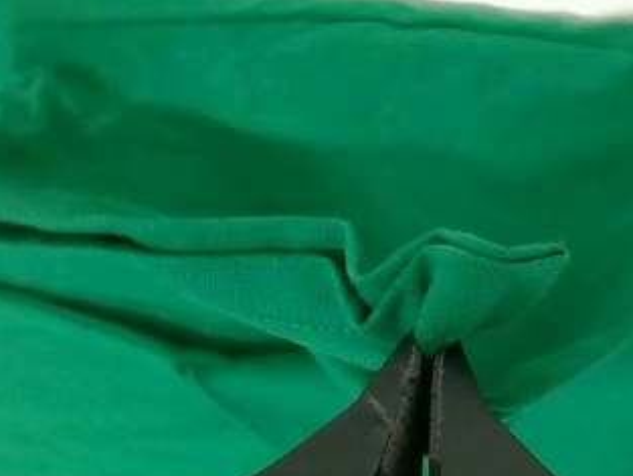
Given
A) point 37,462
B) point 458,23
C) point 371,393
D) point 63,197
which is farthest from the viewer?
point 37,462

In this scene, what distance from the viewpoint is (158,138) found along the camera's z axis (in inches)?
9.53

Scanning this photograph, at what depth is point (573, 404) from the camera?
23.1cm

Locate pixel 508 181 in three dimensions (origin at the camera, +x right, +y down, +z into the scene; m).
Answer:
(0.054, -0.016, 0.217)

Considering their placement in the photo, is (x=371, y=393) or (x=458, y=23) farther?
(x=458, y=23)

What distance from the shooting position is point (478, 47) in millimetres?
209

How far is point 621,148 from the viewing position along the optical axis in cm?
20.7

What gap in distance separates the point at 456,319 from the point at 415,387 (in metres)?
0.036

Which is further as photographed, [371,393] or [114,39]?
[114,39]

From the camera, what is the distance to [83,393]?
29.0 cm

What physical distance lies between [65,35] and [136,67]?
21mm

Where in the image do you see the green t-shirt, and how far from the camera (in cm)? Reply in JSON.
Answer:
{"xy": [407, 136], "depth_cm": 22.2}

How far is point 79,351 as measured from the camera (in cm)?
28.1

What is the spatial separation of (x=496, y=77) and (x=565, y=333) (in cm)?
7.4

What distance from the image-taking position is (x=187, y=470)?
300mm

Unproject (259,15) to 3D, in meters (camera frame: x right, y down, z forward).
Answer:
(-0.015, -0.060, 0.222)

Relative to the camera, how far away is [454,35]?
210 mm

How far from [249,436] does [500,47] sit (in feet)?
0.513
